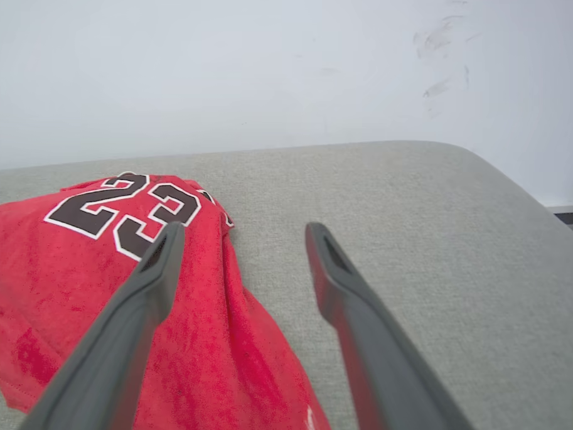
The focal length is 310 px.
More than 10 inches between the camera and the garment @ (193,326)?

No.

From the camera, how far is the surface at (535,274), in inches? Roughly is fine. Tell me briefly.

Close to 11 inches.

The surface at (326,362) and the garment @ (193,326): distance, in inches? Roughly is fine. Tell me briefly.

roughly 4 inches

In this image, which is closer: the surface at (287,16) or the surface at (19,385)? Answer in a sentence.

The surface at (19,385) is nearer the lens.

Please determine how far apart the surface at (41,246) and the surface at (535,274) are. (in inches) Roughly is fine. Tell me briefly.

Best guess: 16 inches.

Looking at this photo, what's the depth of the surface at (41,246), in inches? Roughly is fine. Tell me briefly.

Maybe 8 inches.

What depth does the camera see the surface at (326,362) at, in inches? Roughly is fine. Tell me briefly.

Depth: 8 inches.

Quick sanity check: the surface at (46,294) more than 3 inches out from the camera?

Yes.

